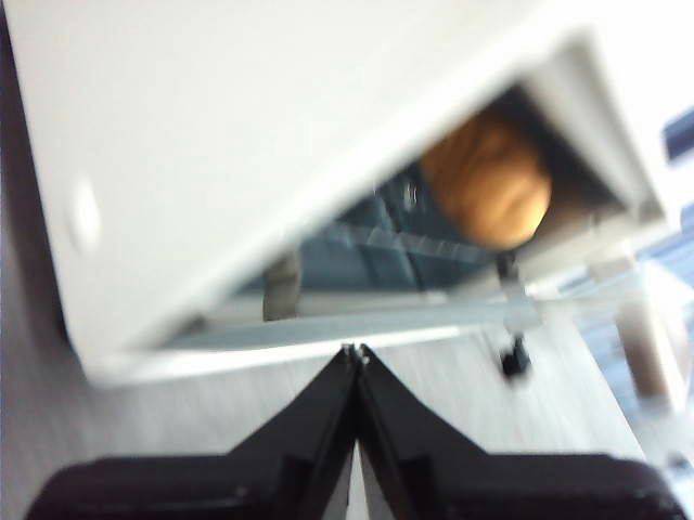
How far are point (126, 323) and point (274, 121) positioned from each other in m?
0.08

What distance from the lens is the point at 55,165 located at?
18.0 cm

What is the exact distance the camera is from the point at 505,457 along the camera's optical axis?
2.23 inches

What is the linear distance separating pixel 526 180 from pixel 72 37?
23.5 cm

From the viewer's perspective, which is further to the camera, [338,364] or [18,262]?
[18,262]

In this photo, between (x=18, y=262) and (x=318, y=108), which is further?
(x=18, y=262)

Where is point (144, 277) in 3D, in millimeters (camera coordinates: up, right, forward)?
(-5, -64, 150)

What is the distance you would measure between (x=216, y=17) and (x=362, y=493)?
259 mm

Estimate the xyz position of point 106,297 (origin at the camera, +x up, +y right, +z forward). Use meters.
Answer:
(-0.012, -0.080, 0.160)

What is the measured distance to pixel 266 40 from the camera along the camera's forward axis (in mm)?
124

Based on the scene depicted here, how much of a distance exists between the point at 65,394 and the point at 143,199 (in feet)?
0.33

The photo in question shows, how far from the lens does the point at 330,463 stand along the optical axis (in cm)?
8.7

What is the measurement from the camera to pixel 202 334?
0.20 m

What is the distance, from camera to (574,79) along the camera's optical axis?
15.7cm

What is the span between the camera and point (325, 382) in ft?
0.34

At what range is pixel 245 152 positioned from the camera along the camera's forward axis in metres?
0.13

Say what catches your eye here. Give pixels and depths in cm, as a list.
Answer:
- potato (485, 183): 29.6 cm
